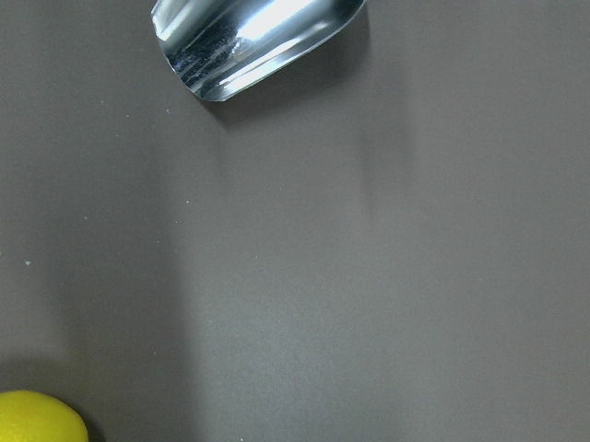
depth of point (357, 387)
1) 8.9 cm
2) 4.7 cm
3) 16.8 cm
4) 31.7 cm
4
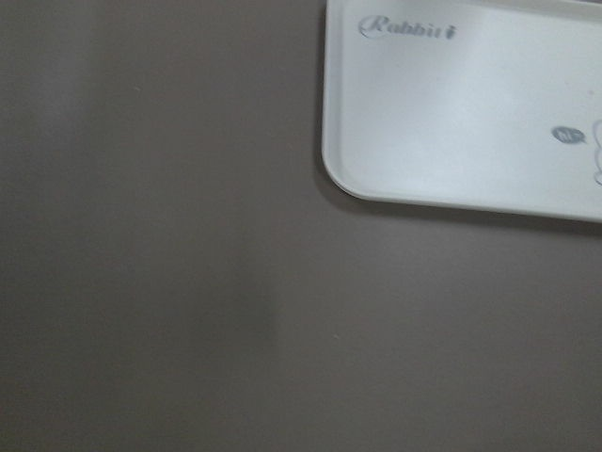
depth of the rabbit tray at (451, 113)
1) 20.7 cm
2) 34.0 cm
2
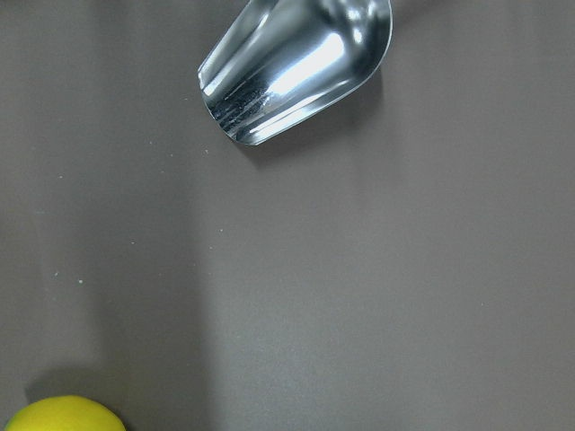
depth of the metal scoop at (296, 68)
1) 52.8 cm
2) 30.0 cm
2
